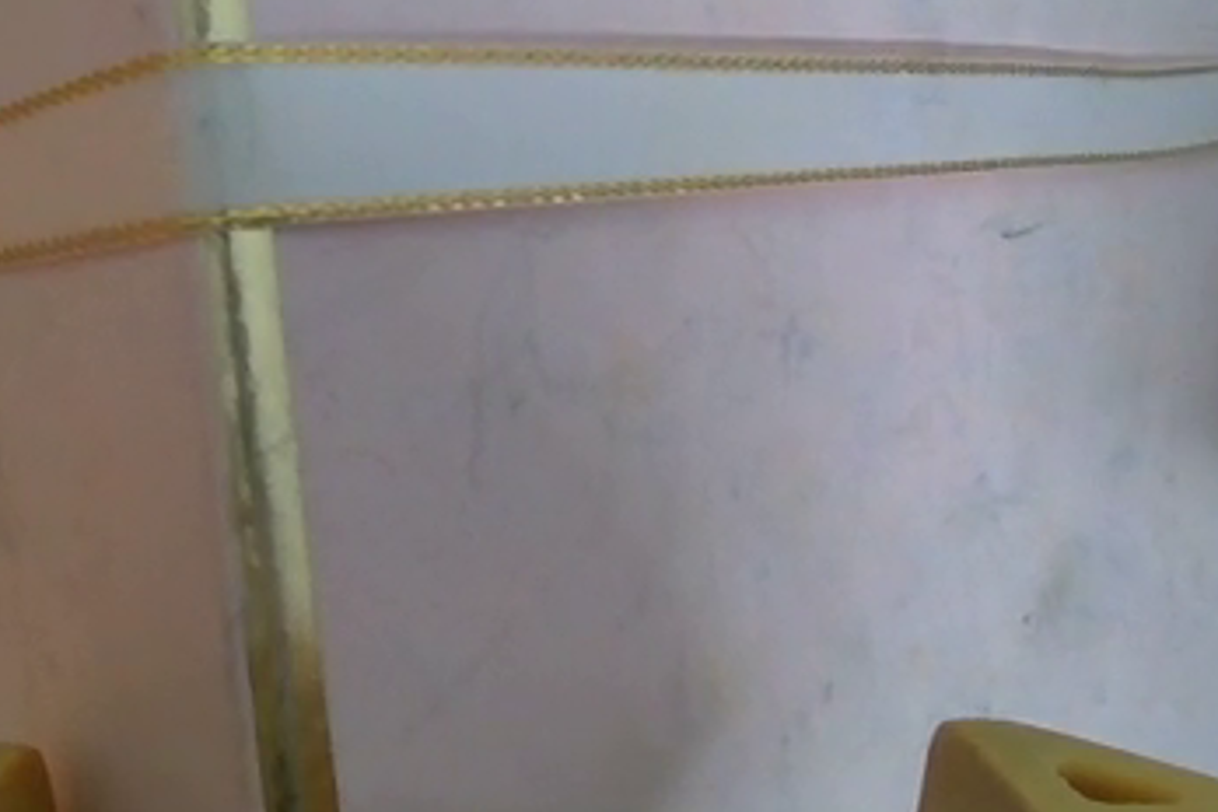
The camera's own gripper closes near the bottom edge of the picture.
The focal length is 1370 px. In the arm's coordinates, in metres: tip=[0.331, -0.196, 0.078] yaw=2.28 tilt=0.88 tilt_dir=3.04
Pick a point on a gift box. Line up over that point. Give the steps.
Gift box: pixel (761, 337)
Going straight down, the gripper lands at: (477, 789)
Error right in the image ≈ 0.022 m
Error up in the image ≈ 0.032 m
Image right, in the arm's axes = (cos(yaw), sin(yaw)) = (cos(2.28), sin(2.28)) = (-0.651, 0.759)
Image up, in the arm's axes = (-sin(yaw), cos(yaw)) = (-0.759, -0.651)
Move = error right × image right + error up × image up = 0.022 × (-0.651, 0.759) + 0.032 × (-0.759, -0.651) = (-0.039, -0.004) m
New position = tip + move = (0.331, -0.196) + (-0.039, -0.004) = (0.292, -0.200) m
Distance to move = √((-0.039)² + (-0.004)²) = 0.039 m
Already lined up (within 0.02 m)? 0.039 ≥ 0.02, so no
